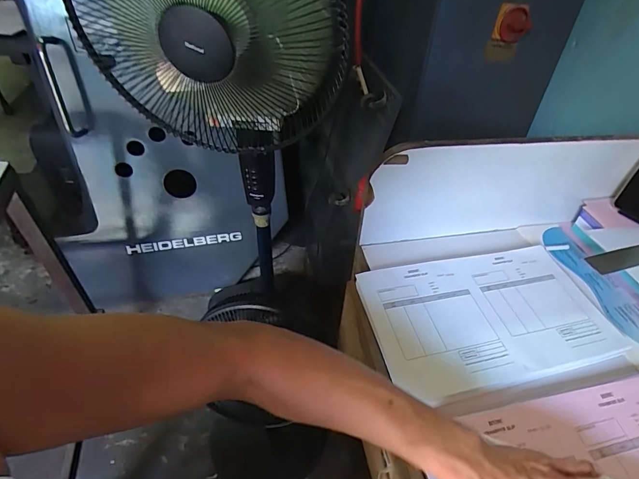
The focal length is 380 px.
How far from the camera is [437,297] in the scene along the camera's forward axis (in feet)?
1.88

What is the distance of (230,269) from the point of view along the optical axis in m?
1.68

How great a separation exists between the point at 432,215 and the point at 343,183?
2.924 feet

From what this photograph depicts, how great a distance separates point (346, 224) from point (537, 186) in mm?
1024

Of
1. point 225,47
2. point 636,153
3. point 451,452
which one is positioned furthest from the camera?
point 636,153

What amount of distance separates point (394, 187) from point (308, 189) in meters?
1.02

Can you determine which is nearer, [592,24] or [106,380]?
[106,380]

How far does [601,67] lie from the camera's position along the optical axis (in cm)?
102.2

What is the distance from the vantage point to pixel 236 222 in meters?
1.51

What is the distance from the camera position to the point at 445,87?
1095 millimetres

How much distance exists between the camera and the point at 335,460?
3.737 ft

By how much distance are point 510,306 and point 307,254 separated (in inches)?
51.22

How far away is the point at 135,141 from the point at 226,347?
3.989 ft

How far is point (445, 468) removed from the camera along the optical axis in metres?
0.33

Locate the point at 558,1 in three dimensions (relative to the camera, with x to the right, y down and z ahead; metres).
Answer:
(0.657, -0.655, 0.980)

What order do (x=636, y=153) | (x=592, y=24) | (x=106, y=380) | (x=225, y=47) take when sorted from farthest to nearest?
(x=592, y=24), (x=636, y=153), (x=225, y=47), (x=106, y=380)

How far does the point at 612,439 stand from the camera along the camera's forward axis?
418mm

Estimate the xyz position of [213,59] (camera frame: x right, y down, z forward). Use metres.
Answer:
(-0.157, -0.273, 0.604)

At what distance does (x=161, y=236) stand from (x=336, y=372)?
4.320 ft

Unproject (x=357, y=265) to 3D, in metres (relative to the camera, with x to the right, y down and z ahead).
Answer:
(0.074, 0.048, 0.703)

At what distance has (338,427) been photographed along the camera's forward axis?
0.35 metres

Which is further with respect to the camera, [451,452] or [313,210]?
[313,210]

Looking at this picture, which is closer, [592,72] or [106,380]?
[106,380]
